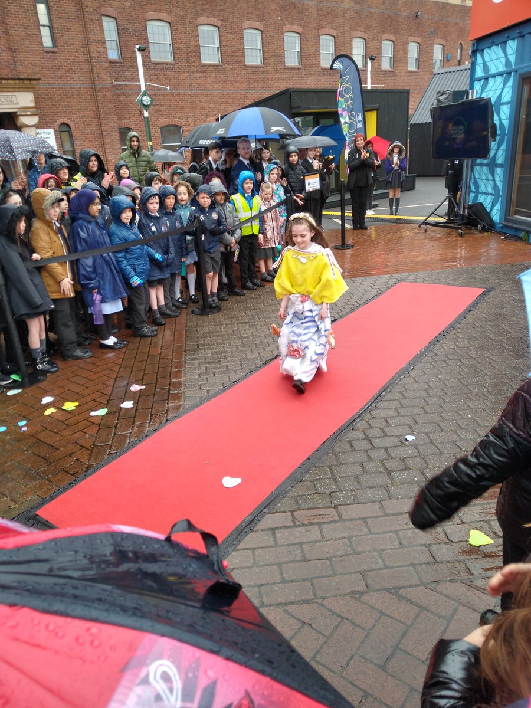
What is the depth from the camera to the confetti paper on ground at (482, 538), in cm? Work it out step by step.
Opposite edges: (467, 540), (493, 540)
Physical span parallel to the image plane: about 16.0 cm
Apparent span = 493 - 467 = 26 px
Focal length: about 530 px
Distance = focal length * physical span / apparent span = 530 * 16.0 / 26 = 326.2 cm
